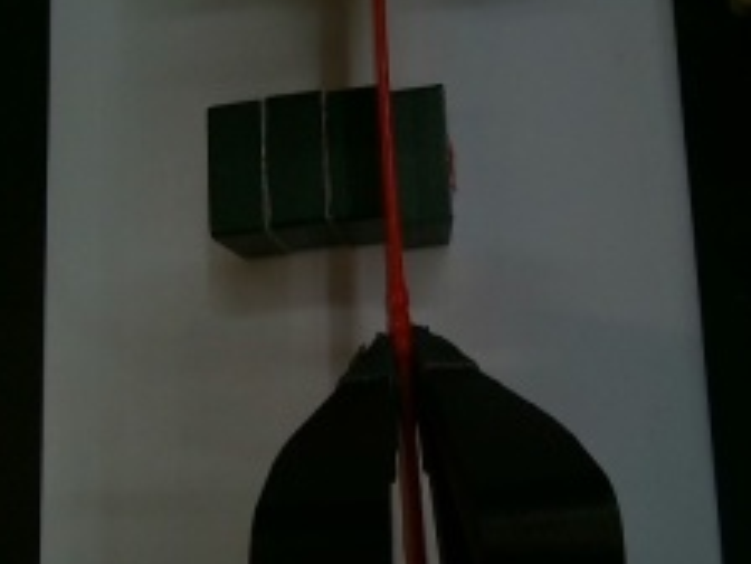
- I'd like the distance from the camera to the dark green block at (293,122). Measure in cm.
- roughly 15.8 cm
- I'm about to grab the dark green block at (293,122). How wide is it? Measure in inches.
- roughly 0.6 in
